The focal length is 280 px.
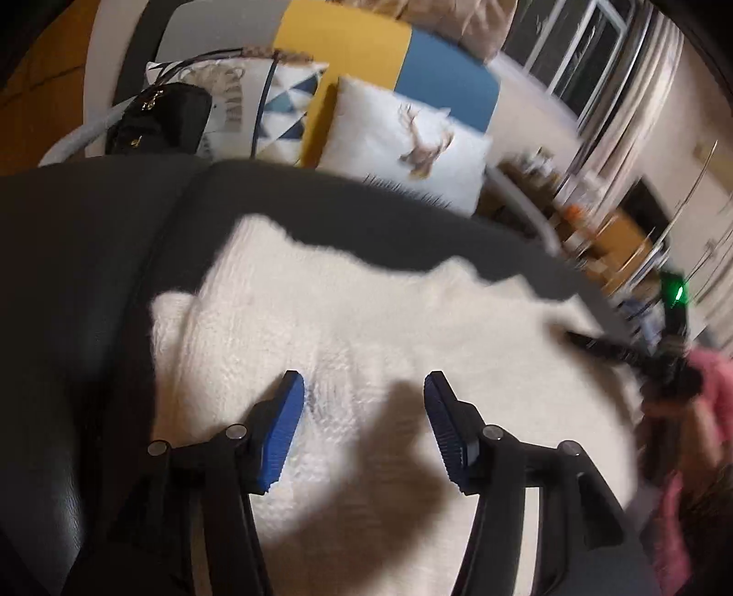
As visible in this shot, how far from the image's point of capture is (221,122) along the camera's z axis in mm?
507

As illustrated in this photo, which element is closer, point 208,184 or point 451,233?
point 208,184

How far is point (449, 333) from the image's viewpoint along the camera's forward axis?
0.598ft

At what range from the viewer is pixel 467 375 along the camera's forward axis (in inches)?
6.40

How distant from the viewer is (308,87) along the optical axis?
20.72 inches

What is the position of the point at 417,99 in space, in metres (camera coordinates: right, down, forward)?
(0.170, -0.628, 0.672)

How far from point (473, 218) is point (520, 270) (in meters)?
0.110

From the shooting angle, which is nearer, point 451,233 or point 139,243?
point 139,243

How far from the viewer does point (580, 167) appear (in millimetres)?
1110

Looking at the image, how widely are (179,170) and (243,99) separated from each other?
422 mm

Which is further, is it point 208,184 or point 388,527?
point 208,184

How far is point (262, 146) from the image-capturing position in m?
0.575

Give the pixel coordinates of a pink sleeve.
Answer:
[721, 381]

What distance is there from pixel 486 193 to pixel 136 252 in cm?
145.6

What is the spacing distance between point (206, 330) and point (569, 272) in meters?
0.611

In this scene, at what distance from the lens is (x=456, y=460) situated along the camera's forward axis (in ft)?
0.242

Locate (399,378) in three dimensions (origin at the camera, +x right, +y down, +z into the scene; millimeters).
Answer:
(20, 37, 140)

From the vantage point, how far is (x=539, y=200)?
0.988m
